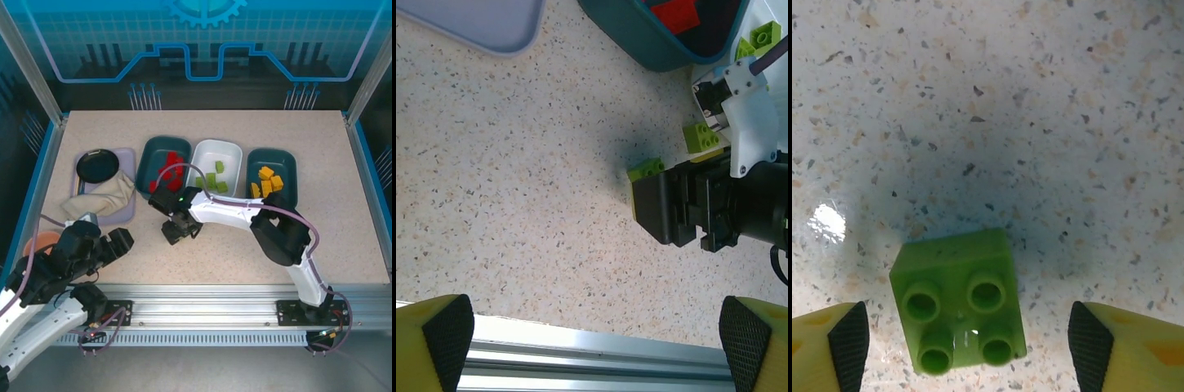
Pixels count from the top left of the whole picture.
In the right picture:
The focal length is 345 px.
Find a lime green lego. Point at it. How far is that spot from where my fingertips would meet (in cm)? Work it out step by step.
Where the fingertips would meet: pixel (968, 319), depth ≈ 9.3 cm
Lime green lego: pixel (958, 307), depth ≈ 8.8 cm
Ahead = object depth - fingertip depth = 8.8 - 9.3 = -0.5 cm
Right of the fingertips ≈ -0.3 cm
Down from the fingertips ≈ -0.5 cm
Distance = sqrt(ahead^2 + right^2 + down^2) = sqrt((-0.5)^2 + (-0.3)^2 + (-0.5)^2) = 0.8 cm
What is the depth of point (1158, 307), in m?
0.109
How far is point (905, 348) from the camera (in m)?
0.114
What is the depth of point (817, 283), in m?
0.108
